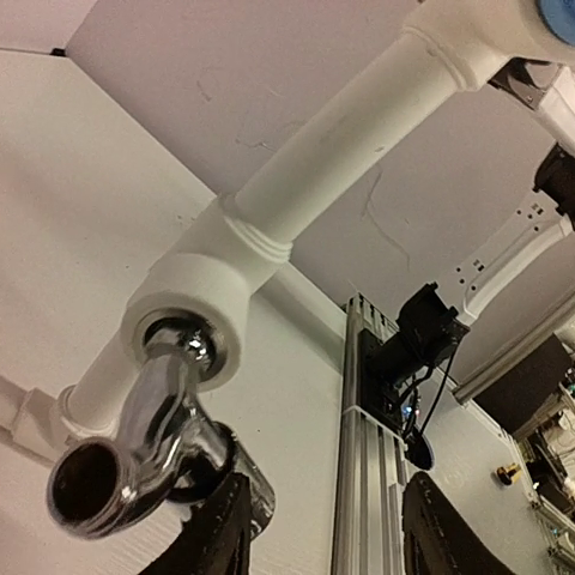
the pipe located at (406, 83) grip opening (inches) ... 1
the pipe located at (406, 83) camera range (inches) ... 4
